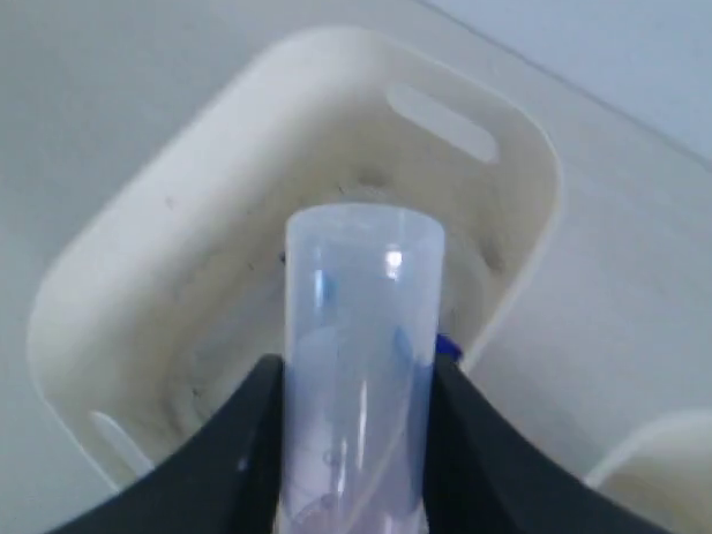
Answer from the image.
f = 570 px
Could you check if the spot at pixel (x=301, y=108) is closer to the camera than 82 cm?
Yes.
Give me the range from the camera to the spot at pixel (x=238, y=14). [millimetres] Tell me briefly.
The z-distance from the camera to the spot at pixel (x=238, y=14) is 522 mm.
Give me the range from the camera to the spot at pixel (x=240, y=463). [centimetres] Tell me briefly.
Looking through the camera, the spot at pixel (x=240, y=463) is about 7.6 cm away.
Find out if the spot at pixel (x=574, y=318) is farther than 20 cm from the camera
Yes.
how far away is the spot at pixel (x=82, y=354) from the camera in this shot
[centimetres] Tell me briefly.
Looking through the camera, the spot at pixel (x=82, y=354) is about 29.4 cm away.
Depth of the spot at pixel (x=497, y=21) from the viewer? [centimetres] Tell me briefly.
In this image, the depth of the spot at pixel (x=497, y=21) is roughly 44.7 cm.
